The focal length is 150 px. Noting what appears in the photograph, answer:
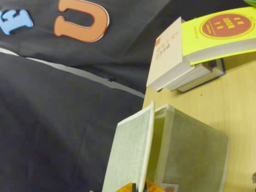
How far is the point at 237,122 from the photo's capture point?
23.7 cm

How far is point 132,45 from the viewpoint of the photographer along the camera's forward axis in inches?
28.87

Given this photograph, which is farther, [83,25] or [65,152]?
[65,152]

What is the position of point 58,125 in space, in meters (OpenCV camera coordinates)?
(-0.477, 0.210, 0.920)

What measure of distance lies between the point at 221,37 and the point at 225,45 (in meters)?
0.027

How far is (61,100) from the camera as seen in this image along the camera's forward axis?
0.959 meters

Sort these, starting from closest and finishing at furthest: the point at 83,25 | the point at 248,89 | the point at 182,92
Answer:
the point at 248,89 → the point at 182,92 → the point at 83,25

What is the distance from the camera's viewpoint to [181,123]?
187mm

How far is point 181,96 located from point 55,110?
0.825 meters

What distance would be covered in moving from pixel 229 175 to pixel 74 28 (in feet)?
3.082

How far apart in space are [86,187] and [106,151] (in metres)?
0.364

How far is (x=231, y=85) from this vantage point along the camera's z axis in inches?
11.44

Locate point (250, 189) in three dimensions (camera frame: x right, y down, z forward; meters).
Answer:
(0.200, 0.162, 0.130)

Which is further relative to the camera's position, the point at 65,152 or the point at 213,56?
the point at 65,152

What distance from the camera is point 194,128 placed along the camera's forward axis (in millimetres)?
193

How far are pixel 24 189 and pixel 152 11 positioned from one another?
145.4 cm

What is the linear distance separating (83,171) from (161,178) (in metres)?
0.961

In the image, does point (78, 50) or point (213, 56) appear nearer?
point (213, 56)

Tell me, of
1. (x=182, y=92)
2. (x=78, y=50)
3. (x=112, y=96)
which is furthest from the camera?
(x=112, y=96)

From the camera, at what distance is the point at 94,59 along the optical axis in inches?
35.90

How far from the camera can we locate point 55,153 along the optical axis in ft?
2.857

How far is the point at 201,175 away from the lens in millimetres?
169

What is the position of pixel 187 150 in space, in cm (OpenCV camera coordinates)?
(7.9, 8.1, 17.4)
